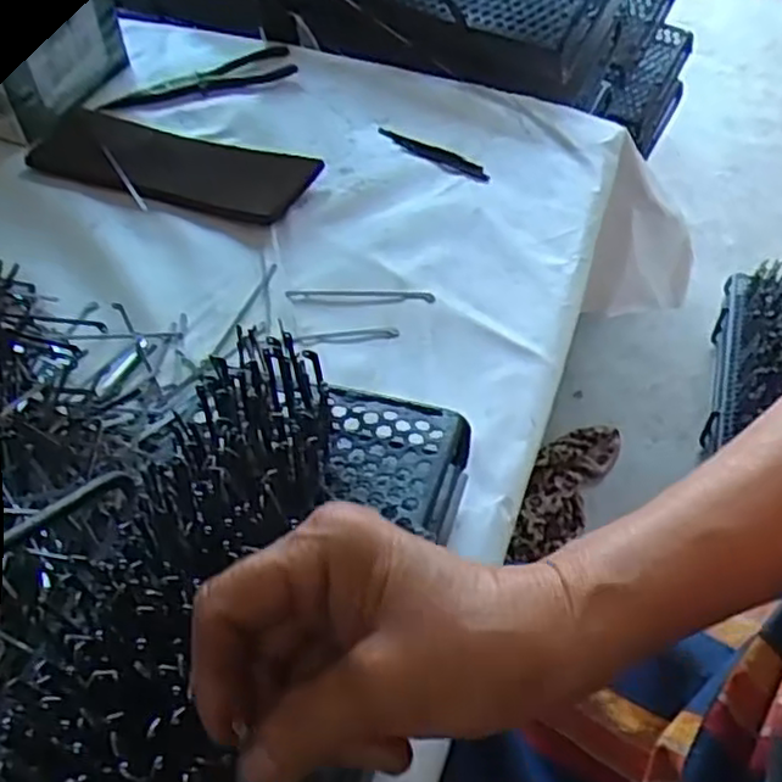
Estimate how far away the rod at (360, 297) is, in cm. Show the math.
Opposite edges: (285, 295), (435, 296)
Real size ≈ 11.2 cm
Size in the image = sqrt((435 - 285)^2 + (296 - 295)^2) = 150 px
Focal length ≈ 830 px
Distance from the camera = focal length * real size / size in the image = 830 * 11.2 / 150 = 62.0 cm
